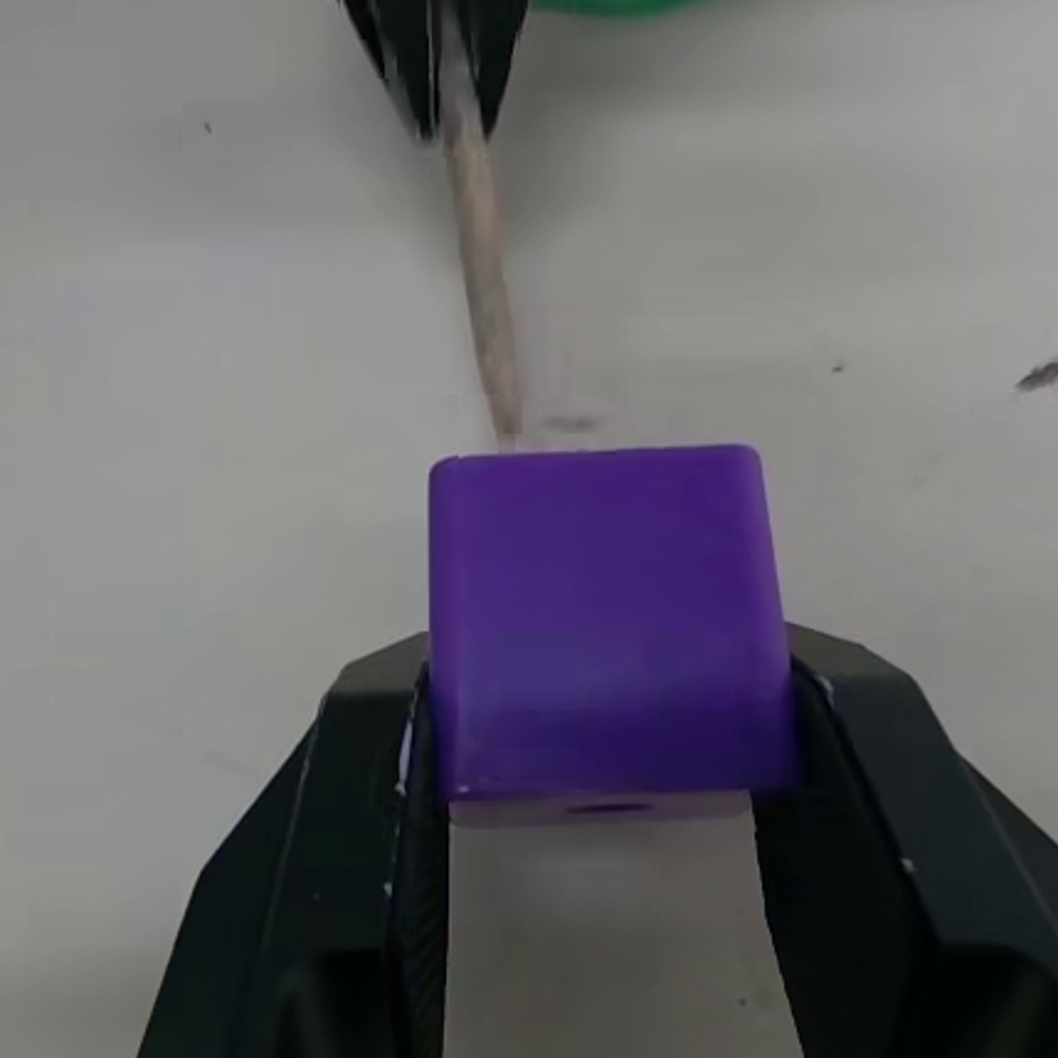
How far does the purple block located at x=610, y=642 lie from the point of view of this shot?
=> About 0.076 meters
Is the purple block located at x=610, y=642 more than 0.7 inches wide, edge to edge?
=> Yes
